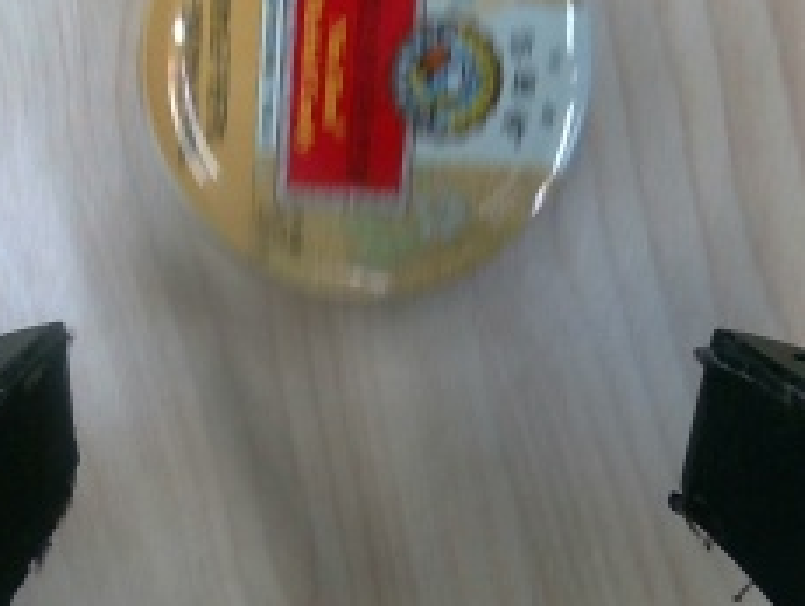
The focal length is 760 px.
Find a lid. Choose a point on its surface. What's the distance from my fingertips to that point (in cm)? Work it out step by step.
Where the fingertips would meet: pixel (363, 376), depth ~ 11.2 cm
Lid: pixel (369, 64), depth ~ 11.5 cm
Forward = object depth - fingertip depth = 11.5 - 11.2 = 0.3 cm
Right of the fingertips ~ 0.1 cm
Down from the fingertips ~ -4.7 cm
Total distance = sqrt(forward**2 + right**2 + down**2) = sqrt(0.3**2 + 0.1**2 + (-4.7)**2) = 4.7 cm
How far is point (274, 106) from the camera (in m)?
0.115
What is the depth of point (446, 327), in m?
0.151
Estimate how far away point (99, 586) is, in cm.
15.5
